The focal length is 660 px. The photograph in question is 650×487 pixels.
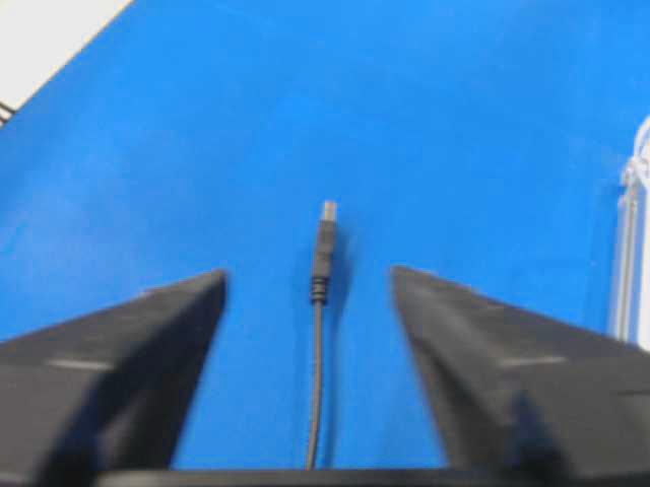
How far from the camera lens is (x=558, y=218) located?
0.310 meters

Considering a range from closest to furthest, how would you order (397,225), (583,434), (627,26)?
(583,434) → (397,225) → (627,26)

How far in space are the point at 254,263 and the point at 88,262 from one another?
0.068m

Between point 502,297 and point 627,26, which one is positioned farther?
point 627,26

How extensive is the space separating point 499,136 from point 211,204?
0.150 m

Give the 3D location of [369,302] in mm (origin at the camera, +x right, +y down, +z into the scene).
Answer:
(20, 20, 270)

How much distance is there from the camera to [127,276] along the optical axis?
27.0 cm

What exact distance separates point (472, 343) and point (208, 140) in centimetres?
23.5

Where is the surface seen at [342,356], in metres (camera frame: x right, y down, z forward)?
(0.008, 0.040, 0.256)

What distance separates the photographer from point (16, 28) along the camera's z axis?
353 millimetres

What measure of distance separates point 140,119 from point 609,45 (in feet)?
0.915

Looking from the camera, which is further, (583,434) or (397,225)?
(397,225)

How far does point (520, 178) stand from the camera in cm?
32.1

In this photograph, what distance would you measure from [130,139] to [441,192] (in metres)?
0.149

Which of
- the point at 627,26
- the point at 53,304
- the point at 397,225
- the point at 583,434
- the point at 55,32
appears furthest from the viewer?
the point at 627,26

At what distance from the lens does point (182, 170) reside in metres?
0.307

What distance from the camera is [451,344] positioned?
12.2 cm

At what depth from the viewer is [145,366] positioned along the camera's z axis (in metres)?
0.105

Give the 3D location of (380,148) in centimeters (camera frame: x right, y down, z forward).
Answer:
(2.9, -5.1, 32.4)

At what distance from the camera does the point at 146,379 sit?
106 mm

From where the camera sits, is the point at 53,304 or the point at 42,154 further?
the point at 42,154

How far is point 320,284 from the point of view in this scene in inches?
10.48

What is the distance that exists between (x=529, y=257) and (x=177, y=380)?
206mm
